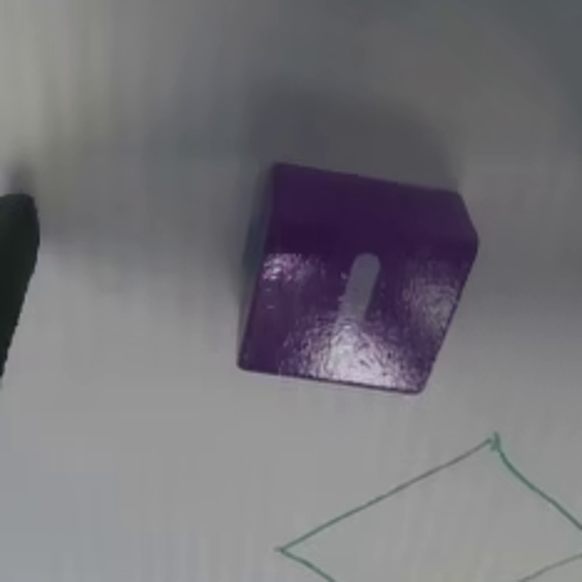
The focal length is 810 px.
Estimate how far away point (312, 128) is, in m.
0.120
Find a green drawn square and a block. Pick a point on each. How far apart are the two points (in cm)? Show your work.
Green drawn square: at (463, 535), depth ≈ 16.9 cm
Block: at (364, 240), depth ≈ 11.2 cm
Difference in the image plane ≈ 6.6 cm
Depth difference = 16.9 − 11.2 = 5.7 cm
Straight-line distance = √(difference in the image plane² + depth difference²) = √(6.6² + 5.7²) = 8.7 cm
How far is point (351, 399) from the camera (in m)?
0.149
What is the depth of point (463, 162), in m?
0.123
